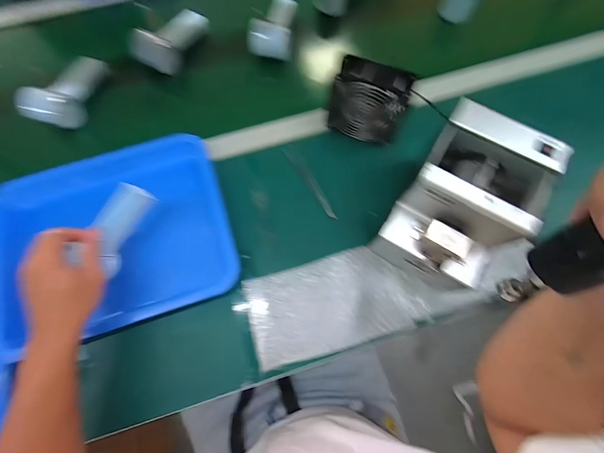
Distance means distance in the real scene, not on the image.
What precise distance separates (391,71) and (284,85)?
265 mm

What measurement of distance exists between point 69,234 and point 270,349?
0.287m

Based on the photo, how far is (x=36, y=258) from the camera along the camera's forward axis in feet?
1.018

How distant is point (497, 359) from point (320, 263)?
0.739 feet

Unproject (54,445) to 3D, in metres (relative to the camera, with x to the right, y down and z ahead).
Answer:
(-0.252, 0.223, 0.281)

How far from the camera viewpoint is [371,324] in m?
0.393

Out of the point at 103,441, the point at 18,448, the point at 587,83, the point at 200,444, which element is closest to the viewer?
the point at 18,448

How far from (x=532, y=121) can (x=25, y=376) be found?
739mm

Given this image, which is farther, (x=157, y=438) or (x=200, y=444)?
(x=157, y=438)

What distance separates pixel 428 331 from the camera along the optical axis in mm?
1044

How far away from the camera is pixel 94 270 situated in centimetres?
32.5

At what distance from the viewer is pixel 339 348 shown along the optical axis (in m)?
0.383

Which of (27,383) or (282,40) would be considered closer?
(27,383)

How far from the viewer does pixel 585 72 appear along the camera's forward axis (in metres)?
0.406

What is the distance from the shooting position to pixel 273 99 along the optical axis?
59.2 centimetres

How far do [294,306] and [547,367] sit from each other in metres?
0.270

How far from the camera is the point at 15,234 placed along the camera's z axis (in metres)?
0.397

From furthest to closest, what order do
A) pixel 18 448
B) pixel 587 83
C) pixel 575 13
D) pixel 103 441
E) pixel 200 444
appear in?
pixel 575 13, pixel 103 441, pixel 200 444, pixel 587 83, pixel 18 448

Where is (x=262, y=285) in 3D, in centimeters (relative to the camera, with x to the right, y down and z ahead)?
(-5.9, 8.7, 41.2)

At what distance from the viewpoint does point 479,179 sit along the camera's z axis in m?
0.328

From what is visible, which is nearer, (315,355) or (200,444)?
(315,355)

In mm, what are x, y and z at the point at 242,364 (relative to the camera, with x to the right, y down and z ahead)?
(-81, 188, 381)
